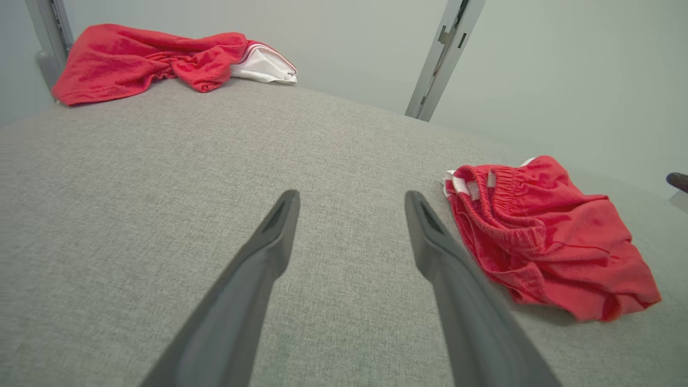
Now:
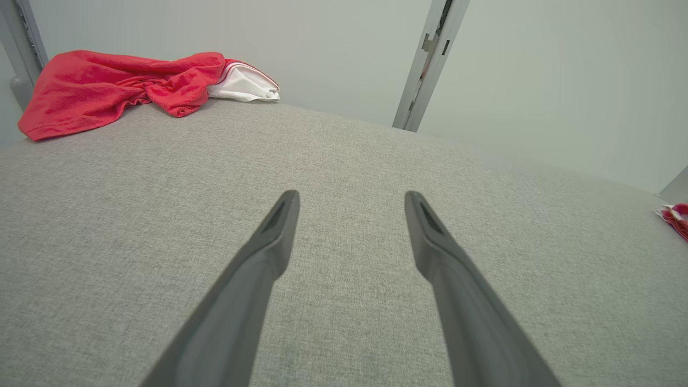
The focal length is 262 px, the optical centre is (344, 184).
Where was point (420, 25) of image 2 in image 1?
[436, 18]
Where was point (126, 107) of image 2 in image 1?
[152, 80]
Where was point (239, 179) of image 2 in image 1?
[261, 150]
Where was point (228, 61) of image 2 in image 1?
[250, 42]
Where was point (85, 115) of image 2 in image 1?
[115, 84]
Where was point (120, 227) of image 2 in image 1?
[152, 183]
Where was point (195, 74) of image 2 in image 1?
[219, 52]
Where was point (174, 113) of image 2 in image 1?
[198, 87]
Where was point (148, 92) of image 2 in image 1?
[174, 67]
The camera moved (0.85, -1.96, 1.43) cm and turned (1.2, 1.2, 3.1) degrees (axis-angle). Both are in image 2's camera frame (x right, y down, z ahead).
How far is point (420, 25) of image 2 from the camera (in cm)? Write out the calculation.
Same point in image 1: (436, 18)
Lens distortion: small
Without the rotation = (436, 18) rotated by (-1.2, -1.2, -3.1) degrees = (420, 22)
Shift in y = 22 − 25 = -3 px, too small to triangulate
Depth by eye ≈ 61.4 cm
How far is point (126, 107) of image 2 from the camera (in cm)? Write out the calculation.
Same point in image 1: (152, 80)
Lens distortion: too large to triangulate
Depth by eye ≈ 33.6 cm
